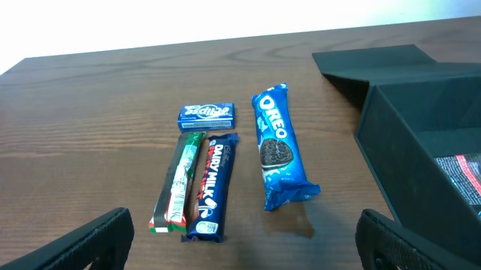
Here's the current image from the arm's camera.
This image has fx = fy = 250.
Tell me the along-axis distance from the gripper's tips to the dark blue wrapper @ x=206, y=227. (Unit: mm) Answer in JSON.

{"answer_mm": 93}

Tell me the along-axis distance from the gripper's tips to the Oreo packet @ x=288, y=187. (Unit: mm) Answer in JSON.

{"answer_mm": 114}

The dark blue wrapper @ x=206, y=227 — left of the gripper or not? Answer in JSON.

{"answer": true}

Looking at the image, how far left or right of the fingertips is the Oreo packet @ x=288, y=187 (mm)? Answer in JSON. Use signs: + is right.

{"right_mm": 43}

